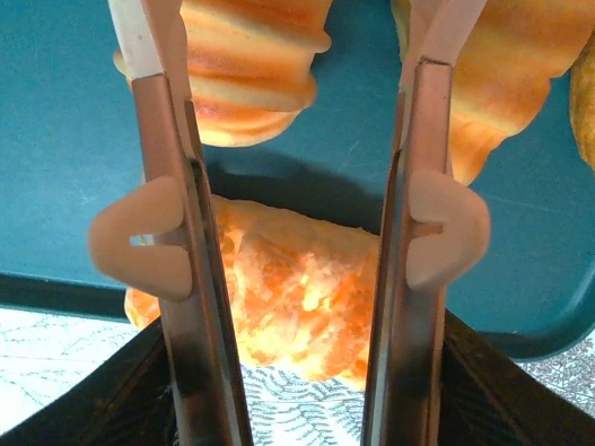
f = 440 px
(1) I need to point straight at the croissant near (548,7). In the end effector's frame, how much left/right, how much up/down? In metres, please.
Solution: Right by 0.071 m / up by 0.059 m.
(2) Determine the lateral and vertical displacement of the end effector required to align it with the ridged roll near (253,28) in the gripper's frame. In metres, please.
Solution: Left by 0.014 m / up by 0.054 m.
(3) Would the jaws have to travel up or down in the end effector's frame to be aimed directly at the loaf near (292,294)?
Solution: Down.
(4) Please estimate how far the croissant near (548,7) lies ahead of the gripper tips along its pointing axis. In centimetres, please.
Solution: About 6.3 cm.
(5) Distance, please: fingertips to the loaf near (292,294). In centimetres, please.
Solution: About 5.7 cm.
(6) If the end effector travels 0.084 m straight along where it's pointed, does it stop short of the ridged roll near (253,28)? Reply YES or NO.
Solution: NO.
